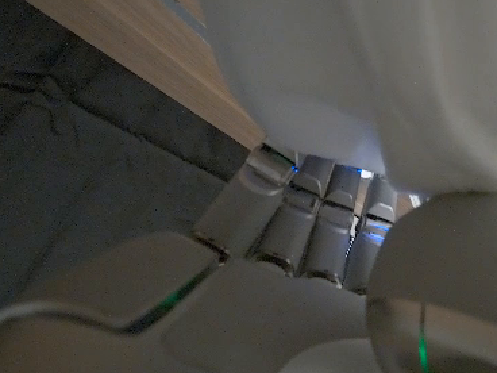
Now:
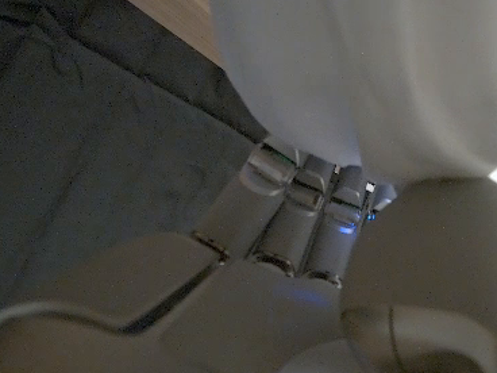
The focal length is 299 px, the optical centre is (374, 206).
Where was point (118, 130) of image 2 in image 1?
[109, 187]
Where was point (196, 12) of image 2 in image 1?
[193, 84]
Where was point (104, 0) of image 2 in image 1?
[108, 68]
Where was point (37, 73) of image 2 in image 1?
[33, 135]
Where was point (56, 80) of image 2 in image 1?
[51, 141]
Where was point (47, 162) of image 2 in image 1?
[33, 221]
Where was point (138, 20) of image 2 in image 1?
[138, 85]
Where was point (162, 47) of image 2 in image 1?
[160, 109]
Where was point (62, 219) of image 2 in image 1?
[41, 278]
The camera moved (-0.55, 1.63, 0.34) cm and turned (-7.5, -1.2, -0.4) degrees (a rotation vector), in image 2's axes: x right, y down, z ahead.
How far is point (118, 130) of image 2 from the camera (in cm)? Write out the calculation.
Same point in image 1: (109, 187)
Lens distortion: small, but non-square pixels can throw off triangulation
Depth: about 45.8 cm
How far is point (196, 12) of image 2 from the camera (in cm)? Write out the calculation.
Same point in image 1: (193, 84)
Lens distortion: small, but non-square pixels can throw off triangulation
Depth: about 27.9 cm
